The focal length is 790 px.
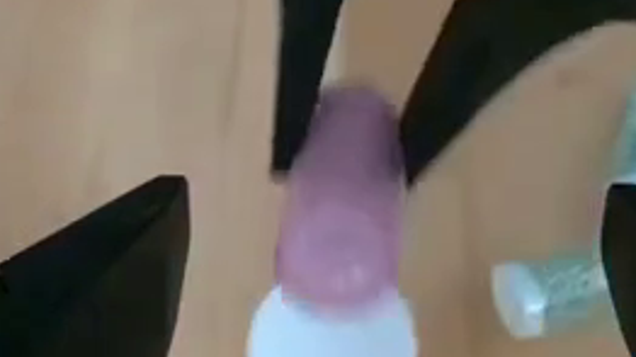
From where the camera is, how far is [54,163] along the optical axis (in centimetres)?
32.3

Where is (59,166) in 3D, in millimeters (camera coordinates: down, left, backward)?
(-5, 105, -322)

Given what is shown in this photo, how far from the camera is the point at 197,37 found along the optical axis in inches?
13.83

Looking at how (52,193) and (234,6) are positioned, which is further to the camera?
(234,6)

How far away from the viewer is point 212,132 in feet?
1.078

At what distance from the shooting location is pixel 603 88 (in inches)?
13.20

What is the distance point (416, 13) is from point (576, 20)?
20.6 cm

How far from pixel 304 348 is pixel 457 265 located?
10.0 centimetres

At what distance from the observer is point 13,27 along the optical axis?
35.6 cm

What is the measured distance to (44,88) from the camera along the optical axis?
33.9 centimetres

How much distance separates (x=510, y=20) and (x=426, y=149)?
4.0cm

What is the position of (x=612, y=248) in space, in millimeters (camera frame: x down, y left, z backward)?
(9, -38, -103)

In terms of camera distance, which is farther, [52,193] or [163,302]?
[52,193]

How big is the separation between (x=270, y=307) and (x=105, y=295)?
0.481ft

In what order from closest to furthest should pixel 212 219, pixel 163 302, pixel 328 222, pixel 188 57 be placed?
pixel 163 302
pixel 328 222
pixel 212 219
pixel 188 57

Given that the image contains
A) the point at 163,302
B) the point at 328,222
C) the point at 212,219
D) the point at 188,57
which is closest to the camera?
the point at 163,302

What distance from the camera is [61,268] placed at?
0.255ft

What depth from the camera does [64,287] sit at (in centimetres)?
7.3

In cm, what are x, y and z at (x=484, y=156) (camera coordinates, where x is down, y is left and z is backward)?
(-0.9, -6.8, -32.1)

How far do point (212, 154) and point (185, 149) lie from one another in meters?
0.011

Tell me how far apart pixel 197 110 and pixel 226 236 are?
2.35 inches

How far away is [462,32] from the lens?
0.555ft
